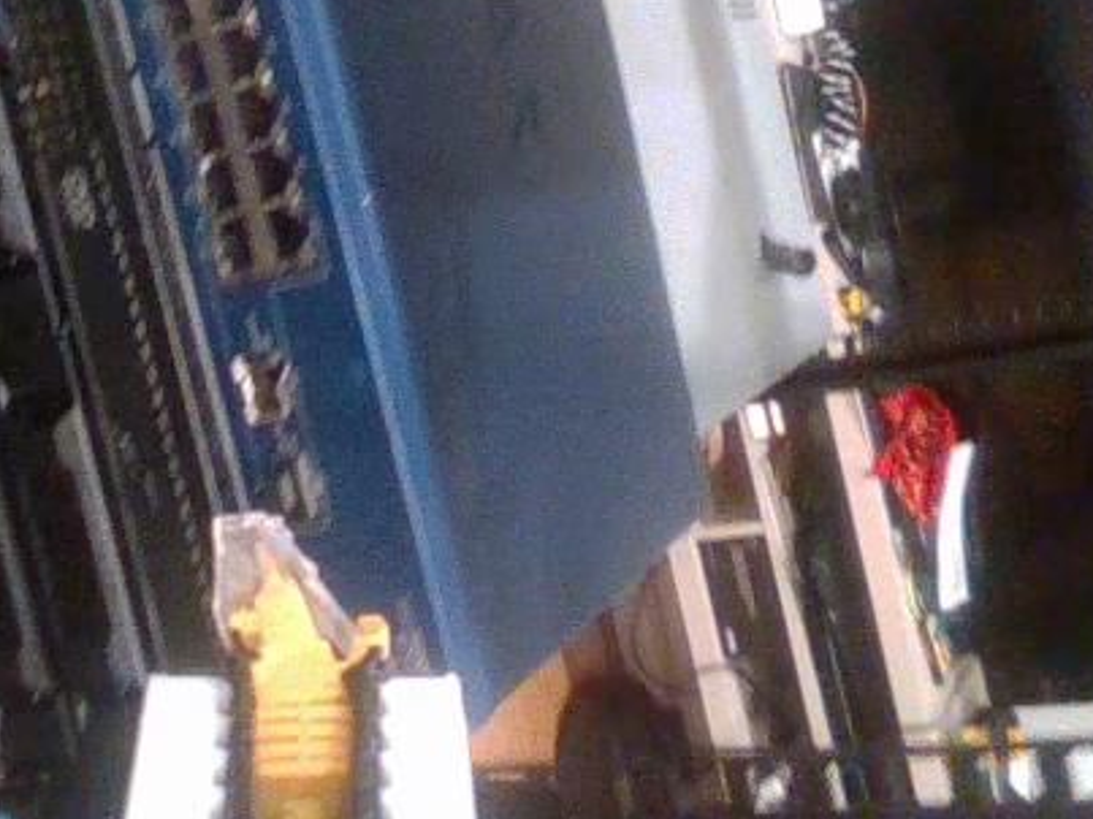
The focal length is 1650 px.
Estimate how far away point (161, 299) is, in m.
0.385
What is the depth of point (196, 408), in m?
0.387
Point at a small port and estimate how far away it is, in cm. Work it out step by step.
Location: (264, 378)
Opposite edges: (258, 350), (273, 424)
Apparent size = sqrt((273 - 258)^2 + (424 - 350)^2) = 76 px
True size: about 1.8 cm
Depth = focal length * true size / apparent size = 1650 * 1.8 / 76 = 39.1 cm
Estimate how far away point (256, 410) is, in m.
0.388
